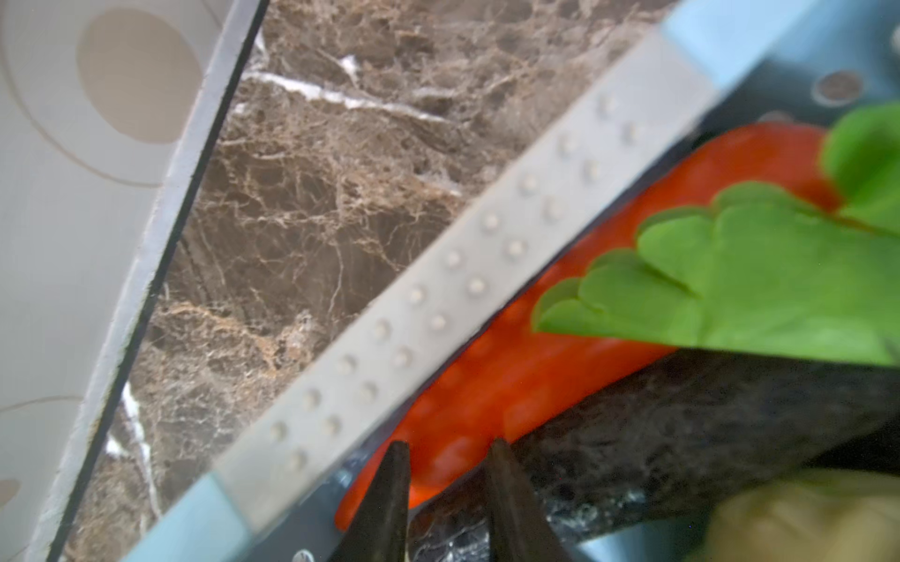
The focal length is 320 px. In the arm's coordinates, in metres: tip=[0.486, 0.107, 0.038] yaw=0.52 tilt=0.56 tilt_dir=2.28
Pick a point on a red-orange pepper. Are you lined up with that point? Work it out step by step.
Red-orange pepper: at (470, 408)
Where the gripper would land: (443, 463)
Offset right in the picture ≈ 0.009 m
Offset up in the picture ≈ 0.017 m
Picture right, in the arm's axes = (cos(yaw), sin(yaw)) = (cos(0.52), sin(0.52)) = (0.868, 0.497)
Picture up, in the arm's axes = (-sin(yaw), cos(yaw)) = (-0.497, 0.868)
Move = offset right · picture right + offset up · picture up = 0.009 · (0.868, 0.497) + 0.017 · (-0.497, 0.868) = (-0.001, 0.019) m
Target = tip + move = (0.486, 0.107) + (-0.001, 0.019) = (0.485, 0.126) m
Length of the move = √((-0.001)² + 0.019²) = 0.019 m
Lined up (within 0.02 m)? 0.019 < 0.02, so yes
